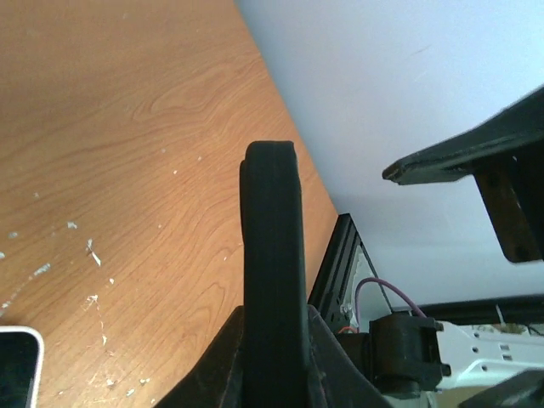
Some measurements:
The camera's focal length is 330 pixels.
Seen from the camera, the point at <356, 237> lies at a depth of 70 centimeters.
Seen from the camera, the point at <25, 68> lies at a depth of 23 centimeters.
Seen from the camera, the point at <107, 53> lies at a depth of 29 centimeters.
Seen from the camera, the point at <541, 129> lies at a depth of 13 centimeters.
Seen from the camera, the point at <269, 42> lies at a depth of 57 centimeters.
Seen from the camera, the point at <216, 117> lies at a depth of 40 centimeters.
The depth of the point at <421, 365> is 36 centimeters.
